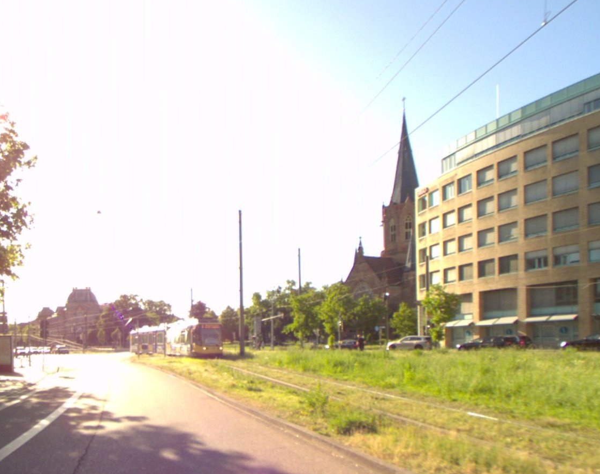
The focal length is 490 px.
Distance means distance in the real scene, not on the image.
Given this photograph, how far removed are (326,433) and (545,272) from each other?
56.9 metres

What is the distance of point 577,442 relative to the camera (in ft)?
26.5

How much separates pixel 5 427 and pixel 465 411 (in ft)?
31.3

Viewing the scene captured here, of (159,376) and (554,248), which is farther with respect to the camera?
(554,248)

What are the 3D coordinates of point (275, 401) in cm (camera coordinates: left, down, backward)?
(58, 375, -1119)

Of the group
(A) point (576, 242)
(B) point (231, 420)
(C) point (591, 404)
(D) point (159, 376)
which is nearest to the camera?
(B) point (231, 420)

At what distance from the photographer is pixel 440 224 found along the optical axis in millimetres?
73263

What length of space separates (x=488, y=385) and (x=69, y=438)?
34.1 ft

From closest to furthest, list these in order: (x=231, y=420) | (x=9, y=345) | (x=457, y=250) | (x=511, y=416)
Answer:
(x=231, y=420) → (x=511, y=416) → (x=9, y=345) → (x=457, y=250)

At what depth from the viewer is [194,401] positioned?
474 inches

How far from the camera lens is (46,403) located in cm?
1215

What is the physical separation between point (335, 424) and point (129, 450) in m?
3.50

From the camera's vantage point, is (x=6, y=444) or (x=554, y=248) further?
(x=554, y=248)

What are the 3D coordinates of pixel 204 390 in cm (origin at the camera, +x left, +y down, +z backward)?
(274, 438, -1367)

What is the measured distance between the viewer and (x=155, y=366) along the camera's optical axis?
91.9 feet

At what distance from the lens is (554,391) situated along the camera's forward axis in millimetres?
12158

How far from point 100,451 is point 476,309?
2492 inches

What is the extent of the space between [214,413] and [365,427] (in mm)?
4047

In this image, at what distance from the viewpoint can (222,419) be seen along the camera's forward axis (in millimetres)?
9423

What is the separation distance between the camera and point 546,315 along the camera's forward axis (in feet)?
193

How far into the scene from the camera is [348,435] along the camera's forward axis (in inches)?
279

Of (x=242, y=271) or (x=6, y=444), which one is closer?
(x=6, y=444)

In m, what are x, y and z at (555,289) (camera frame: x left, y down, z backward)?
(-24.32, 6.20, -59.29)
